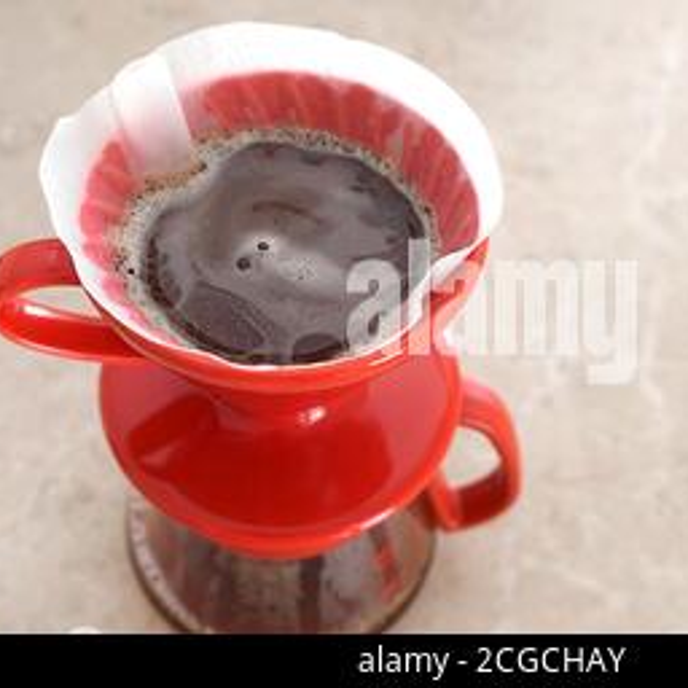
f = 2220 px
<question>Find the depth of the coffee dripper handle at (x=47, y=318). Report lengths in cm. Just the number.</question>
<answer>62.8</answer>
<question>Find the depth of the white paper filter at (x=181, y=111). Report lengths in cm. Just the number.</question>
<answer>64.3</answer>
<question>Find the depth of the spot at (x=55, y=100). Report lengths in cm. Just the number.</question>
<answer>85.4</answer>
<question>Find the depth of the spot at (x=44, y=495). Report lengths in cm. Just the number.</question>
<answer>76.4</answer>
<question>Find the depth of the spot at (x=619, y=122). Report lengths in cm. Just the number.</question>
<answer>87.8</answer>
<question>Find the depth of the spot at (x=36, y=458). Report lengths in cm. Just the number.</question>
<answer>77.1</answer>
